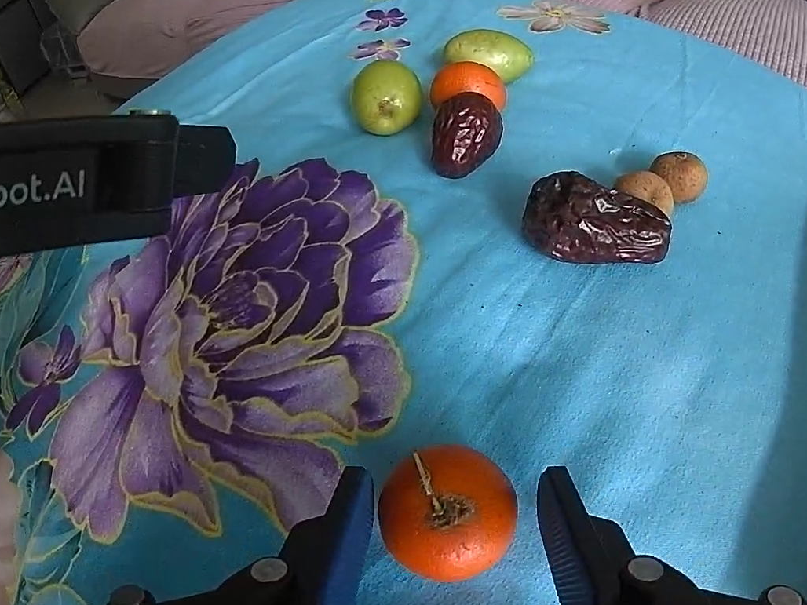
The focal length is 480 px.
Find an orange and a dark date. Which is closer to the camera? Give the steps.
Orange: pixel (446, 504), depth ~ 10.9 cm
Dark date: pixel (577, 218), depth ~ 15.7 cm
Depths: 10.9 < 15.7
Closer: orange
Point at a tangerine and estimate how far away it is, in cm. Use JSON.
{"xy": [463, 76], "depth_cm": 21.3}
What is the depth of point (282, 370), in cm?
16.0
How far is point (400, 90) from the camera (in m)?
0.22
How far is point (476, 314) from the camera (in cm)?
16.6
